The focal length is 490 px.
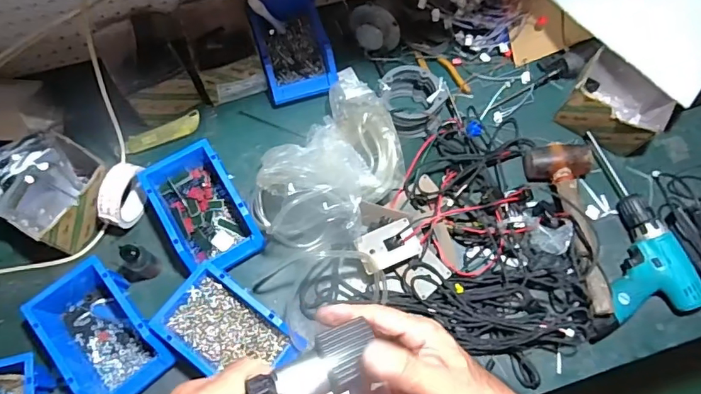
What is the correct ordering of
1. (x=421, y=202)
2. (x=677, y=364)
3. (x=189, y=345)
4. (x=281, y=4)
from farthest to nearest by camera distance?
(x=677, y=364) > (x=281, y=4) > (x=421, y=202) > (x=189, y=345)

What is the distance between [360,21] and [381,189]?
1.034 feet

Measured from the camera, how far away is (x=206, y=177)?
2.598 feet

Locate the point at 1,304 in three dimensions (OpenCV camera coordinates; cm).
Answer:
(-52.3, 16.1, 73.8)

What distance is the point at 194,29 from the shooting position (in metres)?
0.859

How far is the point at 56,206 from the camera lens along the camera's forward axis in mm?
726

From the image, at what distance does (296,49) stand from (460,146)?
334 millimetres

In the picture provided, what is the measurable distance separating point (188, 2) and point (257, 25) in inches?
4.63

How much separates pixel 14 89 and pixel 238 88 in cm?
33.4

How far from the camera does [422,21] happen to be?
0.883 metres

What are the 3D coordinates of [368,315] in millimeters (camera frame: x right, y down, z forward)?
(14, 94, 391)

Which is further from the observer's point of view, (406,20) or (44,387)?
(406,20)

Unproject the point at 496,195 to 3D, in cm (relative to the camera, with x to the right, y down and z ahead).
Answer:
(22.4, -0.2, 75.7)

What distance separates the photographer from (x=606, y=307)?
2.240 ft

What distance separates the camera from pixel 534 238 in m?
0.761

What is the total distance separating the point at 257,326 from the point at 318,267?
136 millimetres

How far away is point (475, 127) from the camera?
0.830 meters

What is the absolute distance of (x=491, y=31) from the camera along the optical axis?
0.857 meters

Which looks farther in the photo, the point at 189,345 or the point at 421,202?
the point at 421,202

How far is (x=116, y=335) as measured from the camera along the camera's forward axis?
2.374 ft

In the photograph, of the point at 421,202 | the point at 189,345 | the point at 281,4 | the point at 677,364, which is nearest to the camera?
the point at 189,345

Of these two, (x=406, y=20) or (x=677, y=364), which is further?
(x=677, y=364)

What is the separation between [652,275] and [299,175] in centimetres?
54.6
